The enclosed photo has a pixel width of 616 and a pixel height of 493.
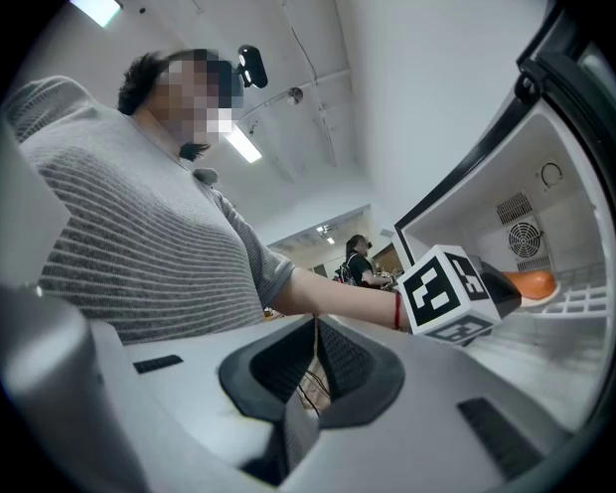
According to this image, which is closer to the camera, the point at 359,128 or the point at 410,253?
the point at 410,253

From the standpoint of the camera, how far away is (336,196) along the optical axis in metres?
2.826

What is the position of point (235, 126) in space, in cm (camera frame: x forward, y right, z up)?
(128.0, -79.7, 129.5)

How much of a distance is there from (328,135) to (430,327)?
2.728m

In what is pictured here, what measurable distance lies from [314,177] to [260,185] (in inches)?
46.57

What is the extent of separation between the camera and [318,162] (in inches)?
113.10

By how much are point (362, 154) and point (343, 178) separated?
1.990 ft

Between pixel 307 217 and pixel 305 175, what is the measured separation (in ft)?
3.121

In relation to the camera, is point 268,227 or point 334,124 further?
point 268,227

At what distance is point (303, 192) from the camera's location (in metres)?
3.024

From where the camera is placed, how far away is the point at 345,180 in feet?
9.202

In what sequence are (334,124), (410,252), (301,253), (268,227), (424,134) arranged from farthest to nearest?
1. (301,253)
2. (268,227)
3. (334,124)
4. (424,134)
5. (410,252)

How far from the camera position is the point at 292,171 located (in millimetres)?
2846

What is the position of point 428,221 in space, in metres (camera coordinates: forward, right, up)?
(0.284, 0.279, 0.058)

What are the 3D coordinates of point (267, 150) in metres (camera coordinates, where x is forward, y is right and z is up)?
(2.228, -0.691, 1.612)

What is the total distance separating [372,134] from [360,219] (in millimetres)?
2742

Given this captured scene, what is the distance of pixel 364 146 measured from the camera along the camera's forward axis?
82.83 inches

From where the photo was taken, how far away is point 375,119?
4.613ft

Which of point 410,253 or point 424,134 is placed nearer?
point 410,253

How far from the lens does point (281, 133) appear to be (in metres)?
2.000

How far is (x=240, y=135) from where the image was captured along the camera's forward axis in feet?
4.618

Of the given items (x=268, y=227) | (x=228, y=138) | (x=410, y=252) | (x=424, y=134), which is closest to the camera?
(x=410, y=252)

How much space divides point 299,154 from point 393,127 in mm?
1785
